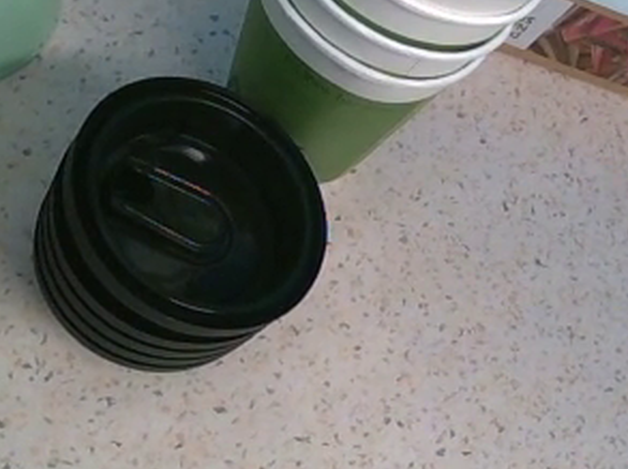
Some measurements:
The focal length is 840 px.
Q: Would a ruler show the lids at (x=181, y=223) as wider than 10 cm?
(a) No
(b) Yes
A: (a) No
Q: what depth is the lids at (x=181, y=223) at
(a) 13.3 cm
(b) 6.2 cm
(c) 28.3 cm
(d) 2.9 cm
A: (c) 28.3 cm
